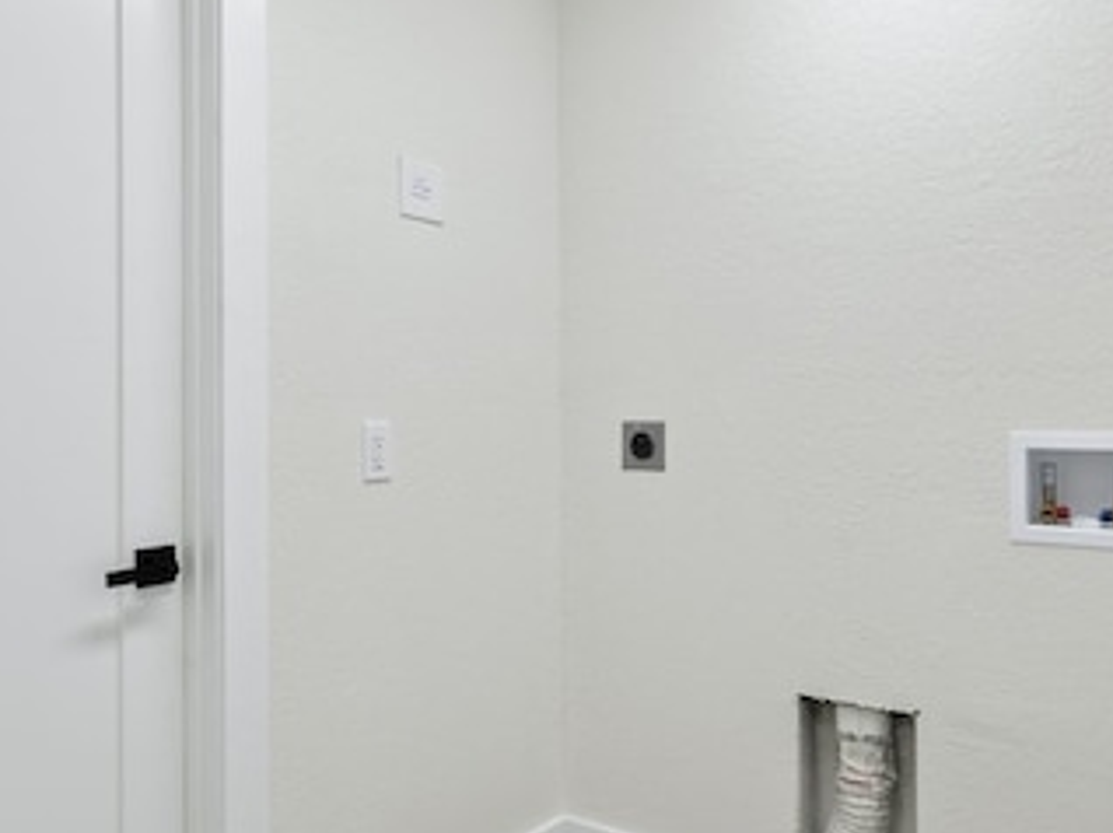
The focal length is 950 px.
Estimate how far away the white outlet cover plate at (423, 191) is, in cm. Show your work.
Edges: (422, 158), (422, 223)
Physical size ≈ 13.4 cm
Size in the image = 223 − 158 = 65 px
Distance from the camera = focal length × physical size ÷ size in the image = 950 × 13.4 ÷ 65 = 195.8 cm
